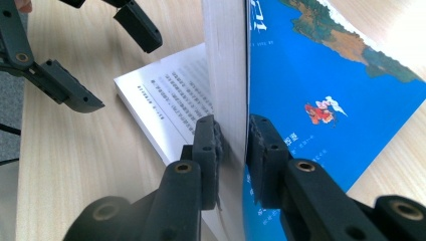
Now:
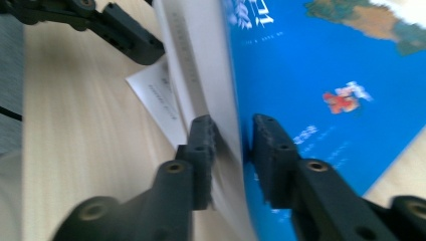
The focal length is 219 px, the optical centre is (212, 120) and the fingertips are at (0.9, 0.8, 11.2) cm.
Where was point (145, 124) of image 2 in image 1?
[131, 131]
